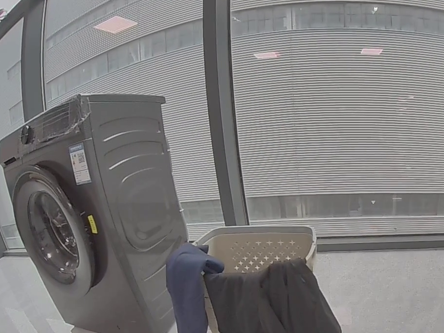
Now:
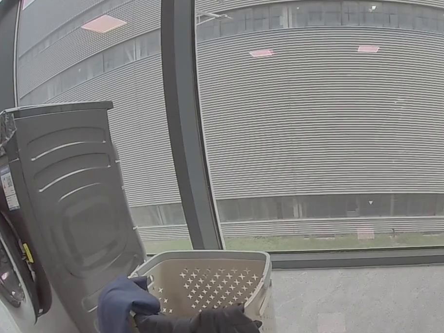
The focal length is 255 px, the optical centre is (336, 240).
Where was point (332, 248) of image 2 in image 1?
[350, 234]
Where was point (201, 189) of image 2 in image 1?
[235, 180]
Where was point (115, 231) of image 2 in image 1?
[165, 211]
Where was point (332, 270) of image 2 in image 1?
[351, 253]
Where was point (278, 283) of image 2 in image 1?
hidden
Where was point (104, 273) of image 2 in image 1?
[157, 248]
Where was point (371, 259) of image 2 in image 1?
[385, 244]
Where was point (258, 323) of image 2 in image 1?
[314, 277]
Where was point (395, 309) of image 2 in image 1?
[409, 283]
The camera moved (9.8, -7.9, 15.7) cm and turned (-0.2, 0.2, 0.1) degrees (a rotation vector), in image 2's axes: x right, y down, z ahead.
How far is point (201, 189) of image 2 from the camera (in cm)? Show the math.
Same point in image 1: (235, 180)
Lens distortion: too large to triangulate
Estimated depth ≈ 107.2 cm
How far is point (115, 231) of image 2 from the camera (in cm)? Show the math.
Same point in image 1: (165, 211)
Lens distortion: too large to triangulate
Estimated depth ≈ 68.7 cm
